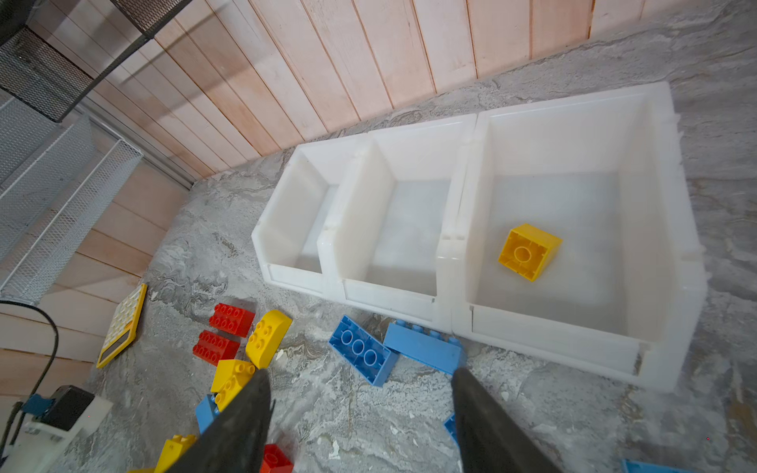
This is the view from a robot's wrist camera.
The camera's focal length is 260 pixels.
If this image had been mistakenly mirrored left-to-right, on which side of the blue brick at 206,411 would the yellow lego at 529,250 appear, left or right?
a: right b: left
b
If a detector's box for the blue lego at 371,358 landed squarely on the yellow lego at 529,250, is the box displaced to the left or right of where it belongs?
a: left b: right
b
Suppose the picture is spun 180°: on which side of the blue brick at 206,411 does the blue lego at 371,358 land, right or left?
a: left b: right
a
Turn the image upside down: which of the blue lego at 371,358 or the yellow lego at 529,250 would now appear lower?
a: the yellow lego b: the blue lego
a
